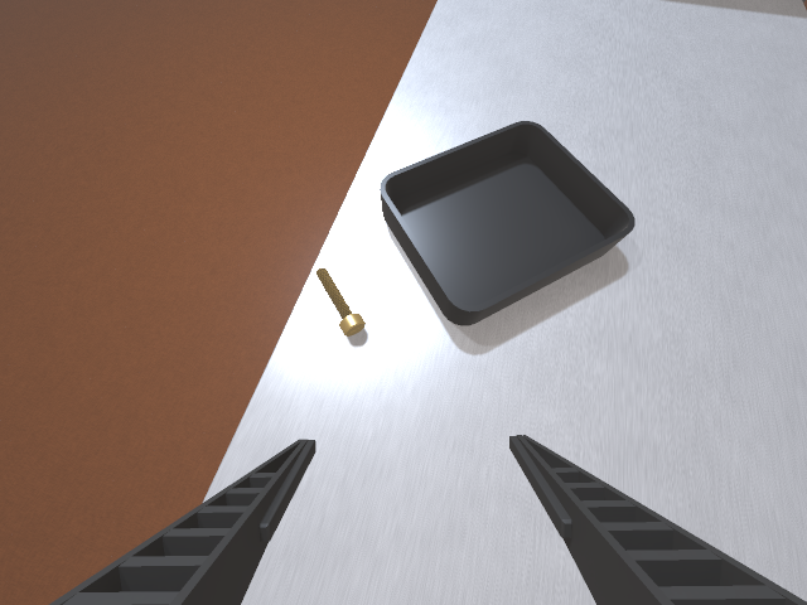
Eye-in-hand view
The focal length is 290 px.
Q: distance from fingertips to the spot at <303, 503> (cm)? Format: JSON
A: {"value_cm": 29}
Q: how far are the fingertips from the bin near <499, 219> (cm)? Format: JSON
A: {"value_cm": 42}
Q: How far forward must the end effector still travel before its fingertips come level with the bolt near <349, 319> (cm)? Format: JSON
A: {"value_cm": 26}
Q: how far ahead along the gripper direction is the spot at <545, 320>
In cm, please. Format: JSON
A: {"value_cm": 29}
